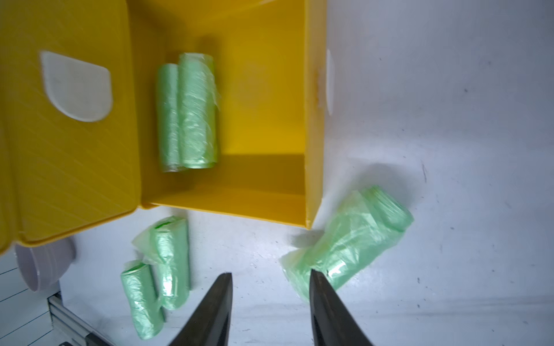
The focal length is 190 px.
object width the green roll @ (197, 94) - 1.5 inches
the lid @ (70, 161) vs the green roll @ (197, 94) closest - the lid
